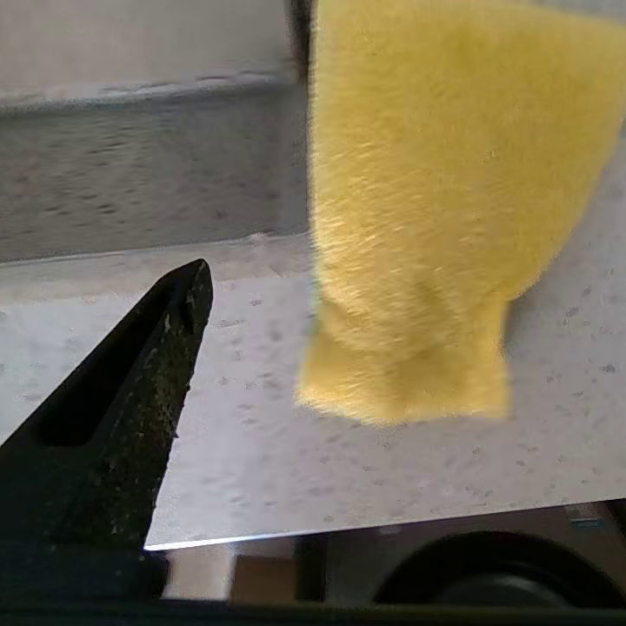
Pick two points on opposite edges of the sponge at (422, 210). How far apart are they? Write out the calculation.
Actual size: about 5.7 cm
Edge pixels: (310, 206), (580, 217)
Size in pixels = sqrt((580 - 310)^2 + (217 - 206)^2) = 270 px
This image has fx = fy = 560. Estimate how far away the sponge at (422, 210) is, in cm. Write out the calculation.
Depth = focal length * actual size / size in pixels = 560 * 5.7 / 270 = 11.8 cm
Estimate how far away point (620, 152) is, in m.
0.131
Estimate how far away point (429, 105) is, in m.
0.105
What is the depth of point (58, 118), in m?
0.298
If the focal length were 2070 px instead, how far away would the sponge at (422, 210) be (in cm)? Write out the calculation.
Depth = focal length * actual size / size in pixels = 2070 * 5.7 / 270 = 43.7 cm
